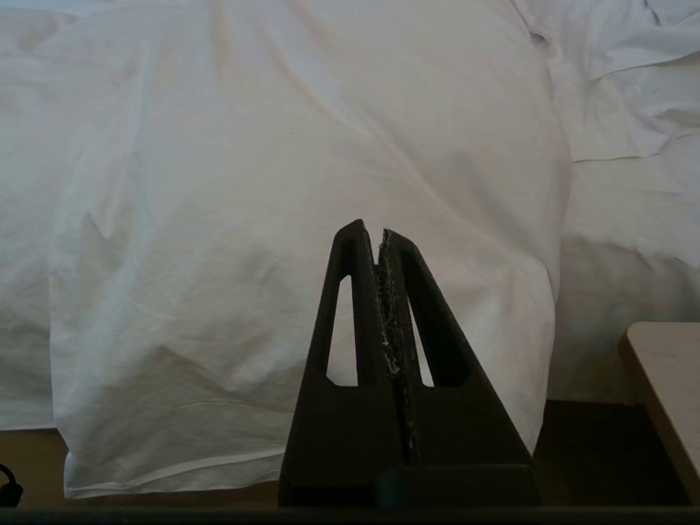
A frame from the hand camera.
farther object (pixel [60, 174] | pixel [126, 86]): pixel [126, 86]
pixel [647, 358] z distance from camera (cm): 37
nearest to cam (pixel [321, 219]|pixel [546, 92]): pixel [321, 219]
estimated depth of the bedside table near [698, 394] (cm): 35
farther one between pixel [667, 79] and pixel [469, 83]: pixel [667, 79]
